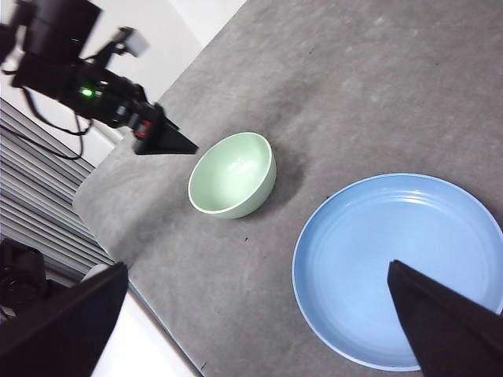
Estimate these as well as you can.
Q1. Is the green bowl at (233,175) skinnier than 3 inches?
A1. No

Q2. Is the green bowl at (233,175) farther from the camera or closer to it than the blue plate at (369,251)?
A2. farther

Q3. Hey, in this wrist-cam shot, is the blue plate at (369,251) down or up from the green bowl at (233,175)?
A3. down

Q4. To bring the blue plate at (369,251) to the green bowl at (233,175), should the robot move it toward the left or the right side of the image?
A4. left

